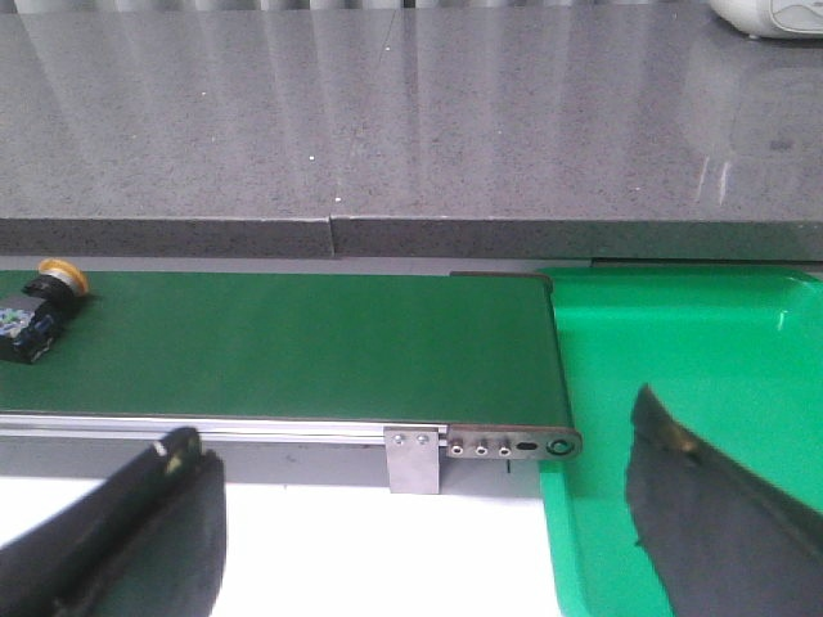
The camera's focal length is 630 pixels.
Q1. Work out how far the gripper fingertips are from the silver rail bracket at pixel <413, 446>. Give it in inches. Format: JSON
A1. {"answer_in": 11.3}

